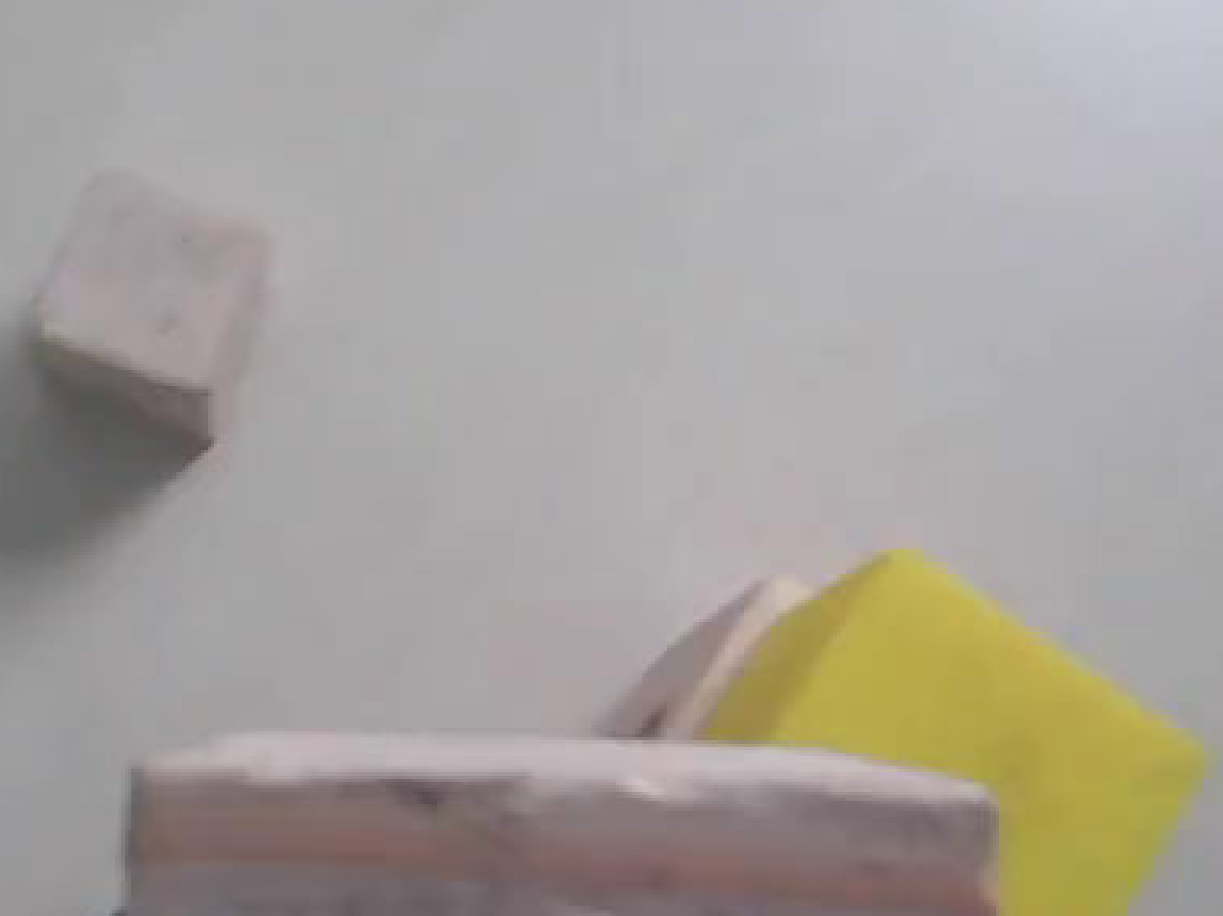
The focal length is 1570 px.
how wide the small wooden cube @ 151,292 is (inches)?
~1.7 inches

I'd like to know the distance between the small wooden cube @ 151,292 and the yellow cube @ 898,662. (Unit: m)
~0.182 metres

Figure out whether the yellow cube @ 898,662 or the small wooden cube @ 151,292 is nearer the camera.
The yellow cube

